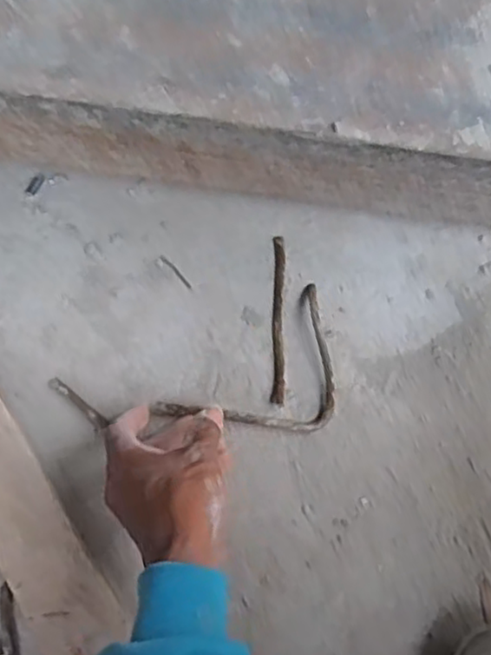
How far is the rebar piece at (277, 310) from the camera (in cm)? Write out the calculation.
Edges: (280, 236), (277, 406)
Physical size ≈ 13.7 cm
Apparent size = √((280 - 277)² + (406 - 236)²) = 170 px
Focal length ≈ 680 px
Depth = focal length × physical size / apparent size = 680 × 13.7 / 170 = 54.8 cm
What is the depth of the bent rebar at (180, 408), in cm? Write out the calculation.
Edges: (49, 386), (316, 287)
Physical size ≈ 22.1 cm
Apparent size = √((316 - 49)² + (386 - 287)²) = 285 px
Depth = focal length × physical size / apparent size = 680 × 22.1 / 285 = 52.7 cm
